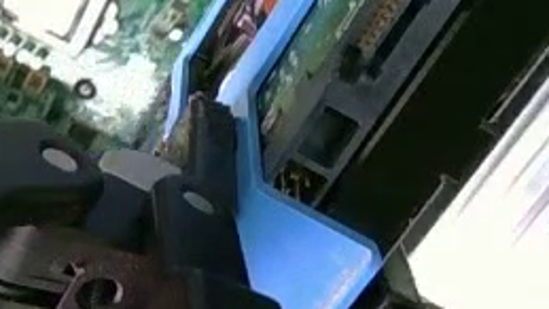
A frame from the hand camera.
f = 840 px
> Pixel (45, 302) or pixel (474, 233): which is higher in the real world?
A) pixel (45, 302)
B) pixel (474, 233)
A) pixel (45, 302)
